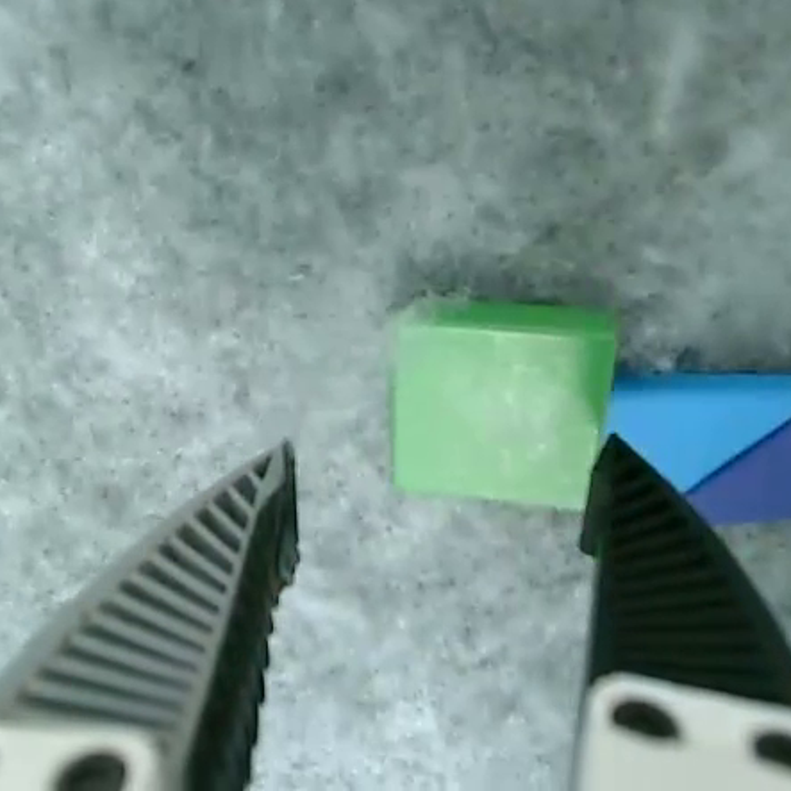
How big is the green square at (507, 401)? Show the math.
Real span: about 3.2 cm
Endpoints: (396, 390), (605, 411)
Span in the image = sqrt((605 - 396)^2 + (411 - 390)^2) = 210 px
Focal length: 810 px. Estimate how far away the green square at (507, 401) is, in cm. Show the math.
Depth = focal length * real span / span in the image = 810 * 3.2 / 210 = 12.3 cm
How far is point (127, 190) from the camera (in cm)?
11.6
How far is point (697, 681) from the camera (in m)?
0.079
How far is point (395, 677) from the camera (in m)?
0.175
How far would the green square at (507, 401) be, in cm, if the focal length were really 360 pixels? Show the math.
Depth = focal length * real span / span in the image = 360 * 3.2 / 210 = 5.5 cm
